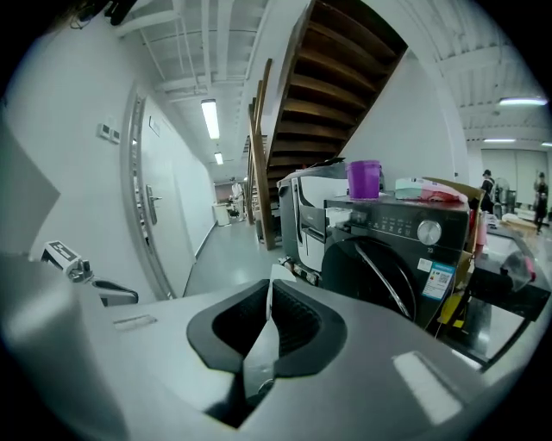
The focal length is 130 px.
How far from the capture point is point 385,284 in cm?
31.0

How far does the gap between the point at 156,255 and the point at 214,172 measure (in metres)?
3.574

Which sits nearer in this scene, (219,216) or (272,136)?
(272,136)

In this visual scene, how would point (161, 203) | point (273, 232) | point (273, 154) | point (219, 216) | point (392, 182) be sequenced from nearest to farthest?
point (161, 203), point (392, 182), point (273, 154), point (273, 232), point (219, 216)

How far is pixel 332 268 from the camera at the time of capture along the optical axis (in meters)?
0.595

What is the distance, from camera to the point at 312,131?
151.0 centimetres

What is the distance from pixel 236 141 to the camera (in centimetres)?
325.5

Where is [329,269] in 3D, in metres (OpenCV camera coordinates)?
(0.292, 0.271, 0.619)

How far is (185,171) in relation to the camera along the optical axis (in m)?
2.005

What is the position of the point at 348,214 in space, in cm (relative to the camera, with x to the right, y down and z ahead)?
(31.4, -1.2, 50.1)

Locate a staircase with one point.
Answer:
(332, 96)

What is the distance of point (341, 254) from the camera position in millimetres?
524

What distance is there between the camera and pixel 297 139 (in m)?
1.657

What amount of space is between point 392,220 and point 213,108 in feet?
7.499

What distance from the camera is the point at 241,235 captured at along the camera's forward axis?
9.864ft

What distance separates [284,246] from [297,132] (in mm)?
1394

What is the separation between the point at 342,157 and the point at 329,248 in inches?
74.87

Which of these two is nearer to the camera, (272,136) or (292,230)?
(292,230)
